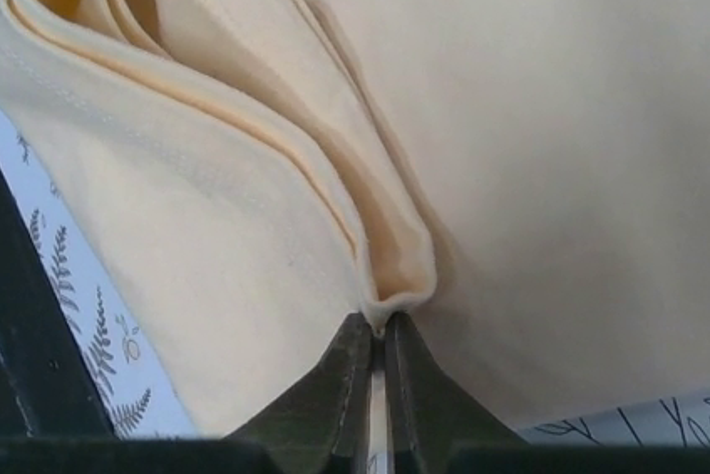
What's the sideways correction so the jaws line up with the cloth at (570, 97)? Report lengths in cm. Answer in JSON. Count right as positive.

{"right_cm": 3.6}

